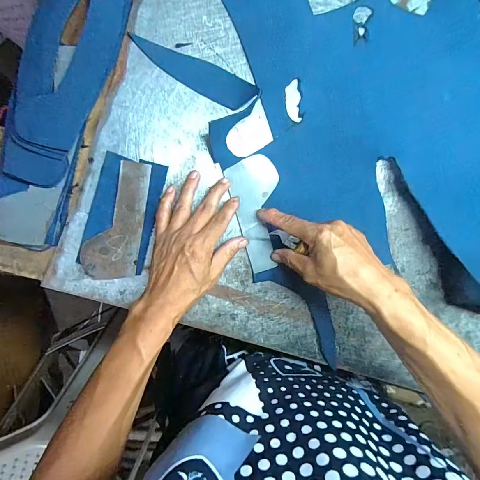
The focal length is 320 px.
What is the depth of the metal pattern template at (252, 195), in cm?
39.4
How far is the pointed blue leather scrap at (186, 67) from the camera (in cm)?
37.1
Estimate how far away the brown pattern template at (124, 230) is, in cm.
37.2
